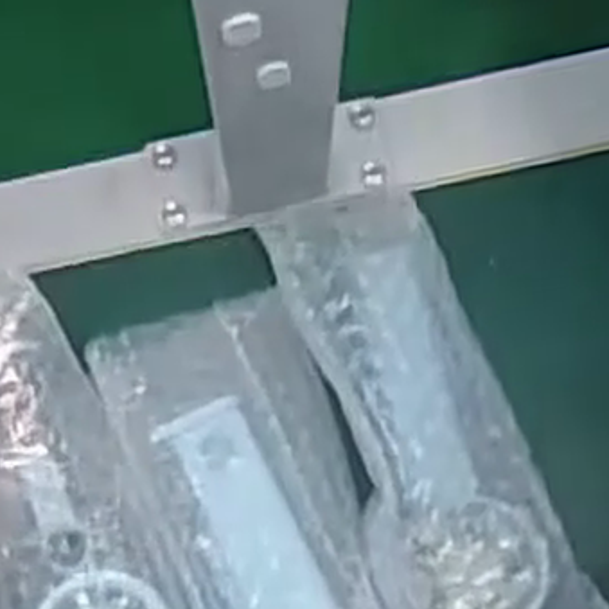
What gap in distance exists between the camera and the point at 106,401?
51.3 cm

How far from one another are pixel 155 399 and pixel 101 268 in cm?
7.8

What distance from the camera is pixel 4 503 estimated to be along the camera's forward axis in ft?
1.660

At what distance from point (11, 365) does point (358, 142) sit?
0.173 m

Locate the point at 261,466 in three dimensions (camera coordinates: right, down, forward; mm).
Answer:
(-16, 62, 519)

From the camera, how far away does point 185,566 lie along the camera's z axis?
0.497 metres

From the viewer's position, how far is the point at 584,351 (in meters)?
0.633

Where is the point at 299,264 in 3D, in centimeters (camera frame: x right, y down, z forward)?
(-0.2, -1.4, 48.1)

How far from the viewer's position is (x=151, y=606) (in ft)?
1.609

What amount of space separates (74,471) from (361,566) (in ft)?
0.373

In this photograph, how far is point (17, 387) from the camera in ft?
1.680

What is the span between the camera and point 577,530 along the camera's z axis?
2.062 ft

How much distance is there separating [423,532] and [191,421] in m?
0.100

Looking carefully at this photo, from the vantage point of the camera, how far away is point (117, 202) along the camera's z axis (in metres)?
0.565

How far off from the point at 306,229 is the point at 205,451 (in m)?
0.096

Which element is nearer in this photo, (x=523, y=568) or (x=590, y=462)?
(x=523, y=568)

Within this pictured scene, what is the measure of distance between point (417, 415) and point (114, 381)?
11.6cm

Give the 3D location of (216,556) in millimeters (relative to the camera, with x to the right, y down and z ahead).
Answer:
(-32, 93, 500)

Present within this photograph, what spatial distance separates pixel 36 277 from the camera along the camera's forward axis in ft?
1.800
